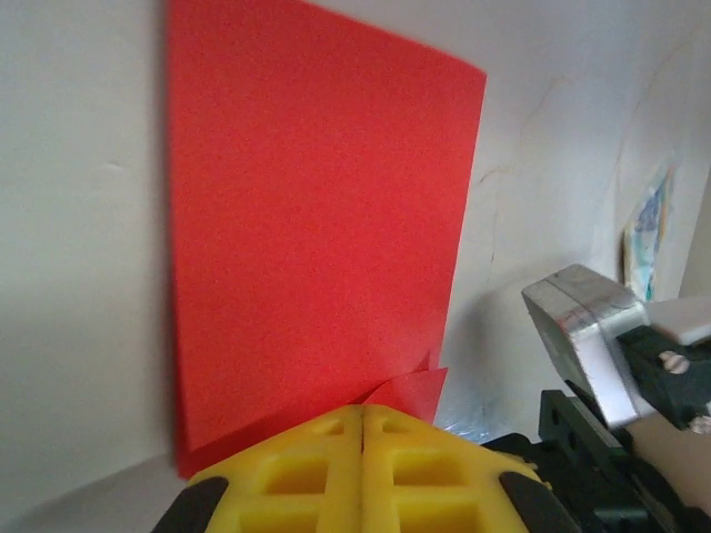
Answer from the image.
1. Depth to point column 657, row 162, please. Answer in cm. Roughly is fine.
32 cm from the camera.
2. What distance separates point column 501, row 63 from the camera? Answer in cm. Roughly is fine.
Close to 15 cm.
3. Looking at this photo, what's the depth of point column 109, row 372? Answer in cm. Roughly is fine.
Maybe 8 cm.
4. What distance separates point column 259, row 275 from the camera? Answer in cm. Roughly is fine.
About 10 cm from the camera.
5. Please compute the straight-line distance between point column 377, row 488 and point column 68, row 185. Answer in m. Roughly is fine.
approx 0.07 m
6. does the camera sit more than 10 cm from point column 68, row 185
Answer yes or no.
no
